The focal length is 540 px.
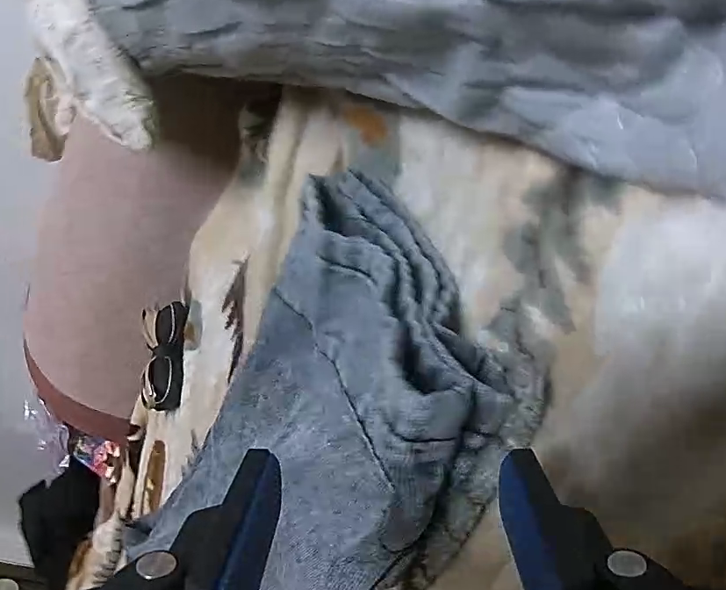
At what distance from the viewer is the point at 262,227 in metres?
0.38

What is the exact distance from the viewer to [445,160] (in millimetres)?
230

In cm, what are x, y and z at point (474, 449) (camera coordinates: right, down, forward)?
(3.5, 4.9, 16.2)

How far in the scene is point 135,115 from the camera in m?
0.35

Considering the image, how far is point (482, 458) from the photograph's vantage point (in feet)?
0.53

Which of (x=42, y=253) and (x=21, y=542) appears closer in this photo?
(x=42, y=253)

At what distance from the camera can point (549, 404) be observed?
0.501 ft

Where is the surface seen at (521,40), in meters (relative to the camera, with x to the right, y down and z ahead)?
(0.046, -0.076, 0.143)

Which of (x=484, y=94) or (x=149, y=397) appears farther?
(x=149, y=397)

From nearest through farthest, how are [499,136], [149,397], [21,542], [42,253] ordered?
[499,136] → [149,397] → [42,253] → [21,542]

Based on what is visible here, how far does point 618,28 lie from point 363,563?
19.7 centimetres

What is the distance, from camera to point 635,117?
140 millimetres

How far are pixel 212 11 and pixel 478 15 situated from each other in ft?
0.51

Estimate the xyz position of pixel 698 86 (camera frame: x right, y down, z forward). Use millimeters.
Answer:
(90, -58, 118)

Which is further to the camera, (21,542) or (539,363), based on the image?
(21,542)

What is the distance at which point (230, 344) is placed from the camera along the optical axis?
1.319 feet

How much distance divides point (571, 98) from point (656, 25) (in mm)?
41

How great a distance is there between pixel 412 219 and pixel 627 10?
5.51 inches

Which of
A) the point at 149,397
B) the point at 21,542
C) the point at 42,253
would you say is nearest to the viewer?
the point at 149,397

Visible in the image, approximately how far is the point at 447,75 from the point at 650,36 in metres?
0.08

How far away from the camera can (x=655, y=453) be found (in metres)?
0.12

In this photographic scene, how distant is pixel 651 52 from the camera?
12.4 centimetres
